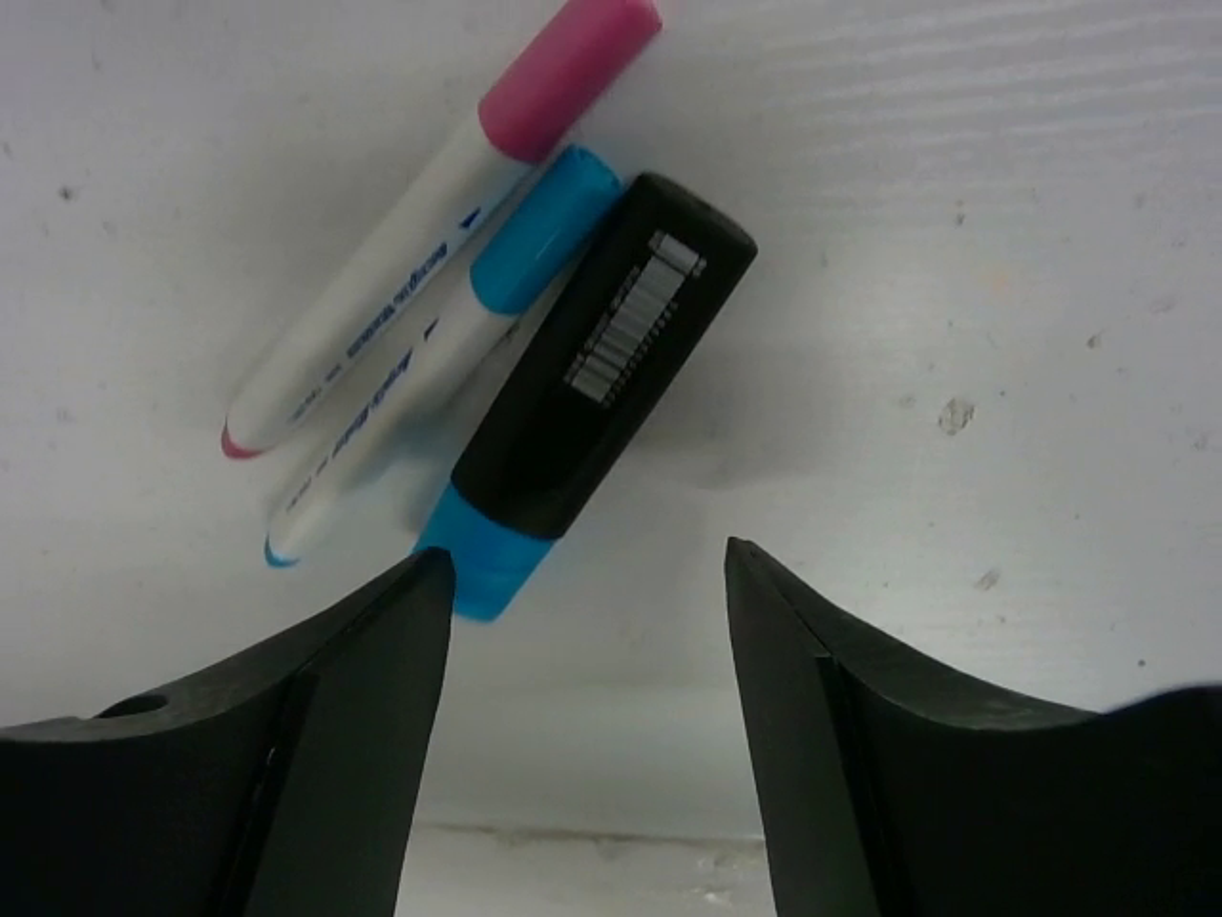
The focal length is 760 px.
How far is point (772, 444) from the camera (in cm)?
15.6
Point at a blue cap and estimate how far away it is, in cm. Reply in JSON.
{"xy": [579, 190], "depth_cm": 12.5}
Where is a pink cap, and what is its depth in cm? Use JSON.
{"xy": [583, 48], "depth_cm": 11.3}
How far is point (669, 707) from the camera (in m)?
0.209
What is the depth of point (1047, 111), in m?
0.116
